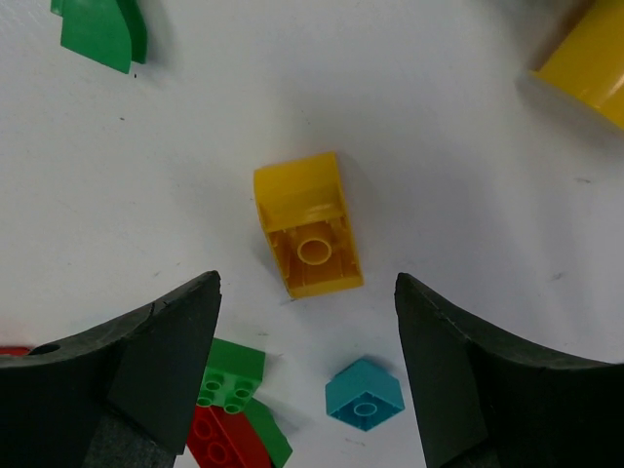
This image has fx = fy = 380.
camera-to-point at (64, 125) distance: 0.138 m
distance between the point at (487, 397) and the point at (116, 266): 0.166 m
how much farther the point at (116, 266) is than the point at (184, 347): 0.067 m
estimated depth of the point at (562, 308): 0.201 m
